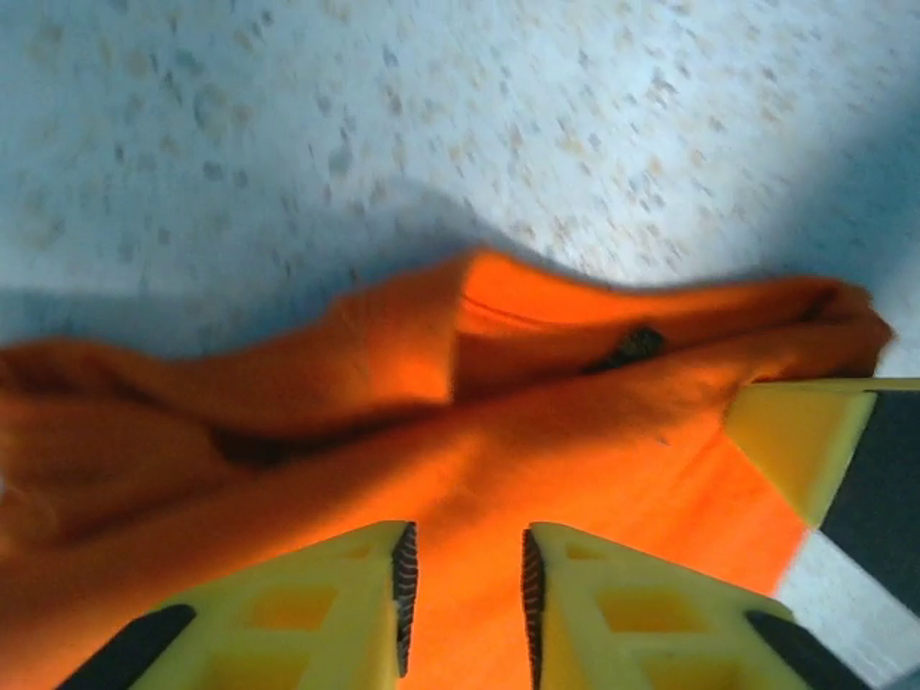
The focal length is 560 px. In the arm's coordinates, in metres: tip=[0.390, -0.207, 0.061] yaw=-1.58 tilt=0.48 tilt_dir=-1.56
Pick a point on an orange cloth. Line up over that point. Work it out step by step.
Orange cloth: pixel (288, 388)
Spot straight below the gripper: (418, 476)
Offset right in the picture ≈ -0.020 m
Offset up in the picture ≈ 0.018 m
Picture right, in the arm's axes = (cos(yaw), sin(yaw)) = (cos(-1.58), sin(-1.58)) = (-0.009, -1.000)
Picture up, in the arm's axes = (-sin(yaw), cos(yaw)) = (1.000, -0.009)
Move = offset right × picture right + offset up × picture up = -0.020 × (-0.009, -1.000) + 0.018 × (1.000, -0.009) = (0.018, 0.020) m
New position = tip + move = (0.390, -0.207) + (0.018, 0.020) = (0.408, -0.187) m
Distance to move = √(0.018² + 0.020²) = 0.027 m
Lined up before the move (within 0.02 m)? 0.027 ≥ 0.02, so no
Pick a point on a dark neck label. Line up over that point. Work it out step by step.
Dark neck label: pixel (633, 342)
Spot straight below the gripper: (418, 476)
Offset right in the picture ≈ 0.070 m
Offset up in the picture ≈ 0.006 m
Picture right, in the arm's axes = (cos(yaw), sin(yaw)) = (cos(-1.58), sin(-1.58)) = (-0.009, -1.000)
Picture up, in the arm's axes = (-sin(yaw), cos(yaw)) = (1.000, -0.009)
Move = offset right × picture right + offset up × picture up = 0.070 × (-0.009, -1.000) + 0.006 × (1.000, -0.009) = (0.005, -0.070) m
New position = tip + move = (0.390, -0.207) + (0.005, -0.070) = (0.395, -0.277) m
Distance to move = √(0.005² + (-0.070)²) = 0.070 m
Lined up before the move (within 0.02 m)? 0.070 ≥ 0.02, so no
